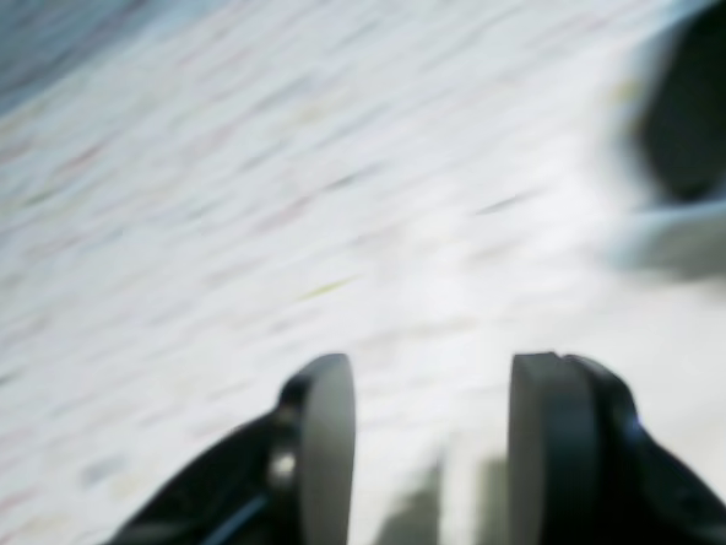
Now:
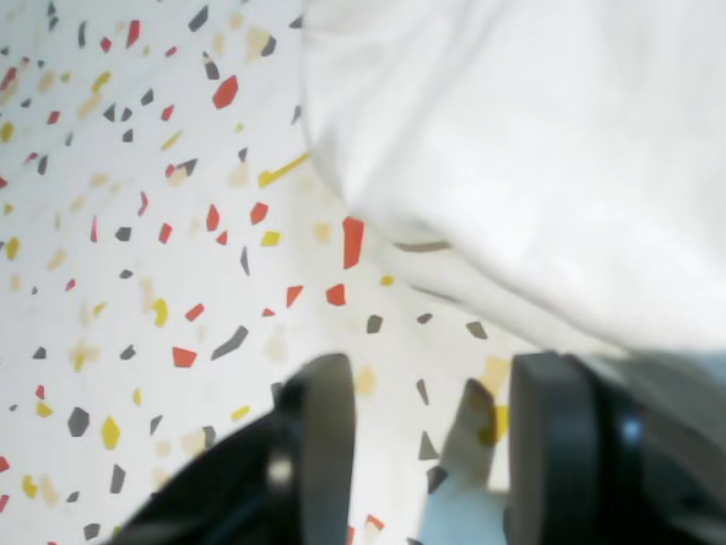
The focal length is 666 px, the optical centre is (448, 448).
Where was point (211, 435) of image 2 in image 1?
hidden
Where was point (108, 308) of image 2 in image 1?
[139, 379]
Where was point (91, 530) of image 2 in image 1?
out of view
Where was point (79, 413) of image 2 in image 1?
[102, 464]
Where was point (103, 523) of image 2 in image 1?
out of view
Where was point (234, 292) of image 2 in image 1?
[258, 384]
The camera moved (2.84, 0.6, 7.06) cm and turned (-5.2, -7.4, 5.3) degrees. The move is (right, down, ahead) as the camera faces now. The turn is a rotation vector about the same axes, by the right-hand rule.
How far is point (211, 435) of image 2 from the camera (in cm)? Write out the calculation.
Match in image 1: hidden, so can't triangulate
Depth ≈ 25.0 cm
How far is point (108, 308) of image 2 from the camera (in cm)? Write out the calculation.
Match in image 1: (139, 379)
Lens distortion: small
With the camera's turn undone = (139, 379) rotated by (5.2, 7.4, -5.3) degrees = (228, 346)
Parallax in x = 228 - 108 = 120 px
Pixels from centre = 228 - 448 = -220 px
Depth = (focal length × move right - pixels from centre × move ahead) / parallax = (666 × 2.84 - (-220) × 7.06) / 120 = (1891.44 - (-1553.2)) / 120 = 3444.64 / 120 = 28.7 cm
